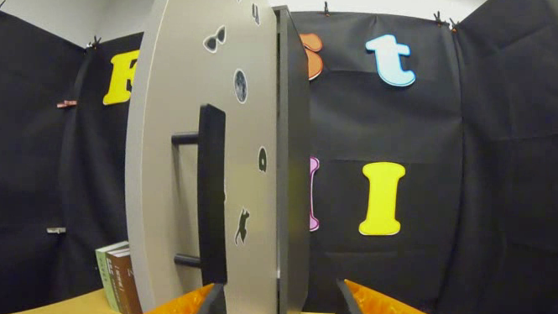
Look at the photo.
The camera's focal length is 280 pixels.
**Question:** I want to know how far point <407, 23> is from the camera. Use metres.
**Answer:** Roughly 0.751 metres from the viewpoint.

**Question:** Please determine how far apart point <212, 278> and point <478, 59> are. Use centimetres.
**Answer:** My estimate is 89.4 centimetres.

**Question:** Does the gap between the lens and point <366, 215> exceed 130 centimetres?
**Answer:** no

